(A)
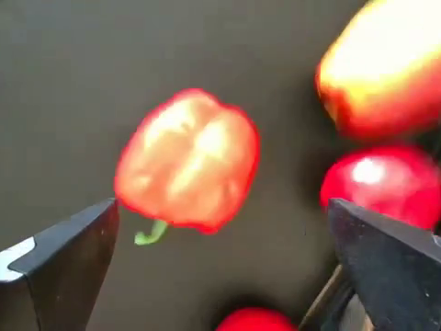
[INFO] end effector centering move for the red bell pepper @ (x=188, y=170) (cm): 1.8 to the left and 0.1 up
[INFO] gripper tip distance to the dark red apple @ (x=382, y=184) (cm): 13.0
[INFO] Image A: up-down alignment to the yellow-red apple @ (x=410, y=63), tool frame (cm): 5.1 up
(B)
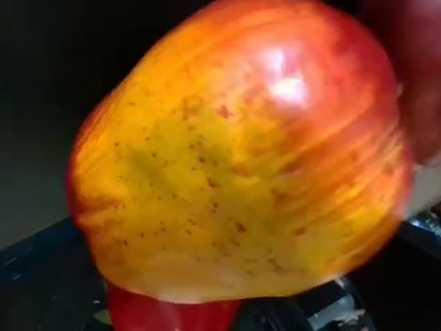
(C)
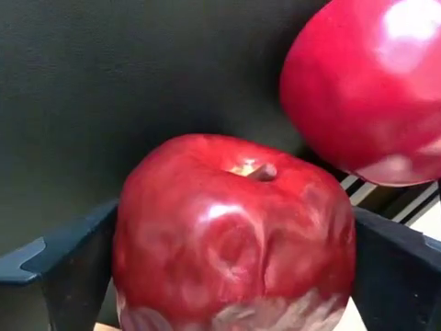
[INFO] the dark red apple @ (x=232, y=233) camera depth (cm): 6.8
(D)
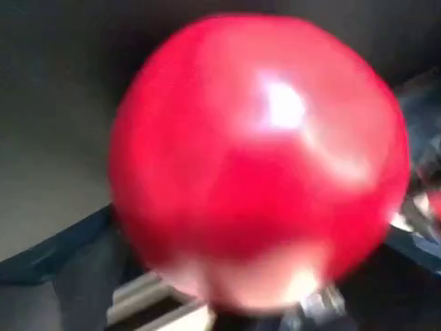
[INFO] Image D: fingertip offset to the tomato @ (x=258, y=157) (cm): 0.1 to the right, 3.5 up and 3.5 back
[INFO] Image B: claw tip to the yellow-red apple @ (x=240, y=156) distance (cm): 5.6
